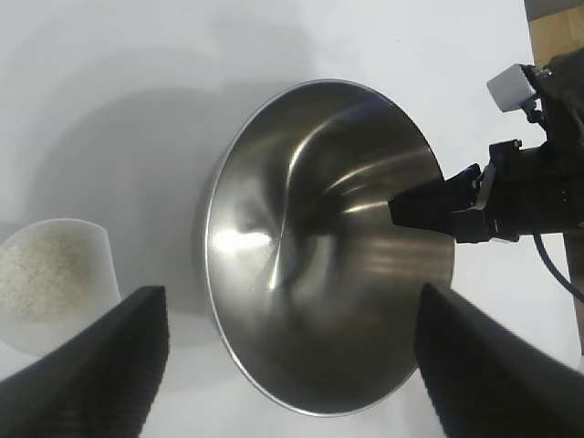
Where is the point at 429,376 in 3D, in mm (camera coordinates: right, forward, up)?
(32, 115, -42)

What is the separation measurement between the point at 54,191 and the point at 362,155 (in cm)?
22.8

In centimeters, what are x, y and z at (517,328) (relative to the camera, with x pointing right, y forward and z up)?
(28.4, 61.4, -16.1)

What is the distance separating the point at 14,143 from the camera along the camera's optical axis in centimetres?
31.6

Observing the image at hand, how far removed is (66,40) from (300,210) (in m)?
0.213

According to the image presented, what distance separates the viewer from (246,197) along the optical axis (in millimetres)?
369

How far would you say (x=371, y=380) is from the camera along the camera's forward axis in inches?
12.69

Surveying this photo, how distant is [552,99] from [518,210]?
2.83 inches

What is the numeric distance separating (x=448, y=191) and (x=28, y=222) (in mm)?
289

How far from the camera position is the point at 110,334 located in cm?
9.2

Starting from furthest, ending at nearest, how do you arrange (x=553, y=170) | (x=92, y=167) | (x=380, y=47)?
1. (x=380, y=47)
2. (x=92, y=167)
3. (x=553, y=170)

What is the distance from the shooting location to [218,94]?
399 mm

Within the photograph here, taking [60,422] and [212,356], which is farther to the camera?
[212,356]

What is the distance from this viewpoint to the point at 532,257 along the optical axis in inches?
24.53

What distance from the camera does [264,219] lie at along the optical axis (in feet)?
1.257

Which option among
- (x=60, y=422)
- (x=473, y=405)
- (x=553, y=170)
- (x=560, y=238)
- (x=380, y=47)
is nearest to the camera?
(x=60, y=422)

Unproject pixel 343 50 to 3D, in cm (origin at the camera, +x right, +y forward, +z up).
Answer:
(4.4, 46.6, 15.2)

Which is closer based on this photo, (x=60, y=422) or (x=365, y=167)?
(x=60, y=422)

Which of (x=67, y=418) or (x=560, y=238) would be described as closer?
(x=67, y=418)

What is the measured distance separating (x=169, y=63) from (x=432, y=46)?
0.299 meters

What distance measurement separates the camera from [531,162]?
0.300 meters

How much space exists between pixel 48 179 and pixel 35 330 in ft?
0.335

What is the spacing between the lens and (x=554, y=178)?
0.953 ft
